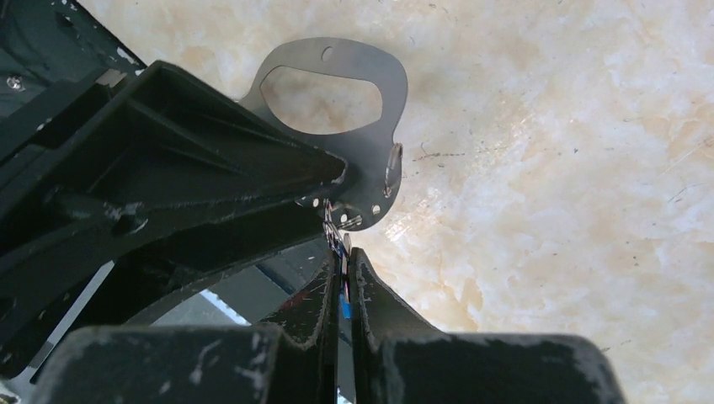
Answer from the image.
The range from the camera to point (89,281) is 13 centimeters.
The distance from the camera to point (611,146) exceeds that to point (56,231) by 12 centimeters.
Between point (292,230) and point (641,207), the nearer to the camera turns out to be point (292,230).
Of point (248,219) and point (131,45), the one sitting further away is point (131,45).
